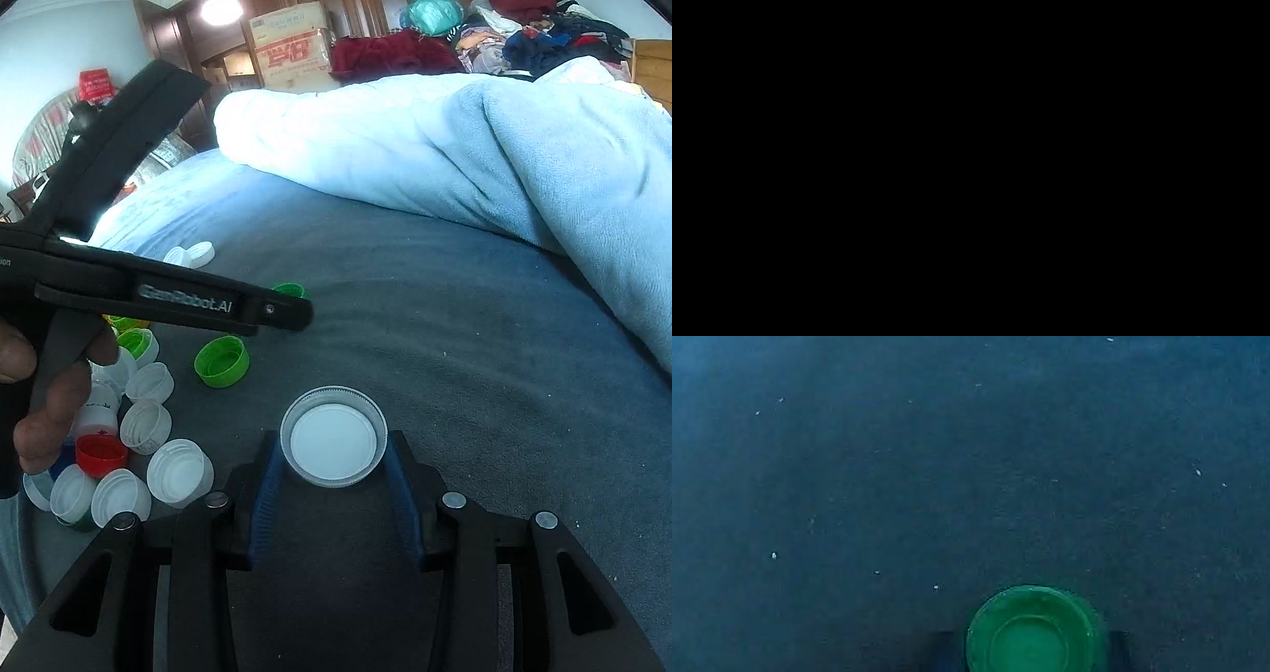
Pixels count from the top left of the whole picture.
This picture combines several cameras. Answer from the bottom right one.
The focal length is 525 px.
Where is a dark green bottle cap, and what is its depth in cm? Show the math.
Location: (1036, 649)
Edge pixels: (966, 649), (1105, 649)
Size in pixels = 1105 − 966 = 139 px
Real size ≈ 3.2 cm
Depth = focal length × real size / size in pixels = 525 × 3.2 / 139 = 12.1 cm
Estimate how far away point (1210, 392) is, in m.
0.184
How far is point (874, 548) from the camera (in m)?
0.144
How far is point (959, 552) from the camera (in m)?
0.146
